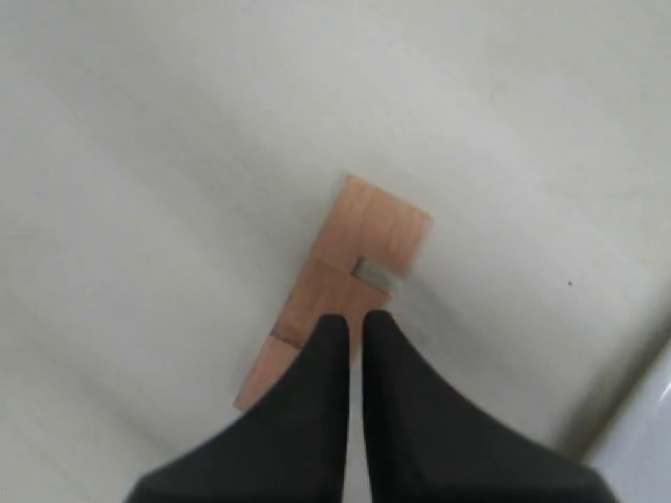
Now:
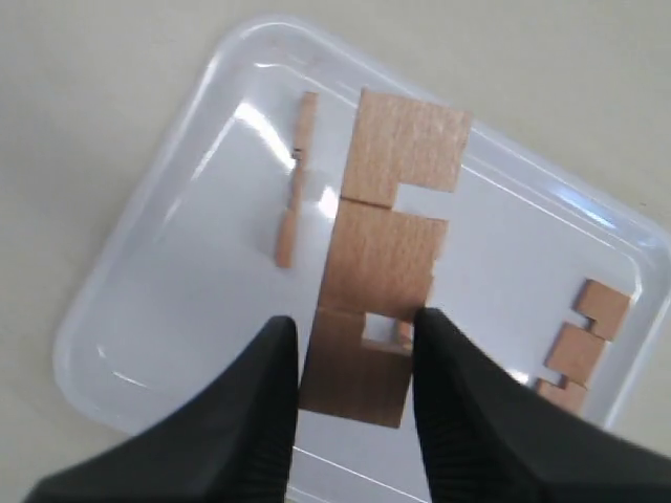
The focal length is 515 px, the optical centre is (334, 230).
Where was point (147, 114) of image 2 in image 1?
[553, 391]
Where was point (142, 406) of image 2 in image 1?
out of view
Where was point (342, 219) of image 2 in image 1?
moved
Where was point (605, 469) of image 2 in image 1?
on the gripper
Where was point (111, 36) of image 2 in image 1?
[508, 264]
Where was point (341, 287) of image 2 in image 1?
moved
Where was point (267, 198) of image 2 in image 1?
out of view
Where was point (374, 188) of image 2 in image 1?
moved
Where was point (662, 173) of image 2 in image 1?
out of view
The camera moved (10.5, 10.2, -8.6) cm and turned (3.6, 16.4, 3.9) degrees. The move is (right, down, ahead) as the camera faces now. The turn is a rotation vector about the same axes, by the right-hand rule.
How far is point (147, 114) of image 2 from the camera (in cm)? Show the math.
In image 1: (553, 391)
Lens distortion: small
With the camera's turn undone = (553, 391) rotated by (-3.6, -16.4, -3.9) degrees = (407, 404)
Disparity in y = 404 − 114 = 290 px
Pixels from centre = 404 − 230 = 174 px
Depth = (focal length × move down − pixels from centre × move ahead) ÷ disparity = (515 × 10.2 − 174 × (-8.6)) ÷ 290 = (5253 − (-1496.4)) ÷ 290 = 6749.4 ÷ 290 = 23.3 cm
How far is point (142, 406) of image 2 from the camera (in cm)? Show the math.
In image 1: out of view, so can't triangulate
Estimated depth ≈ 23.8 cm
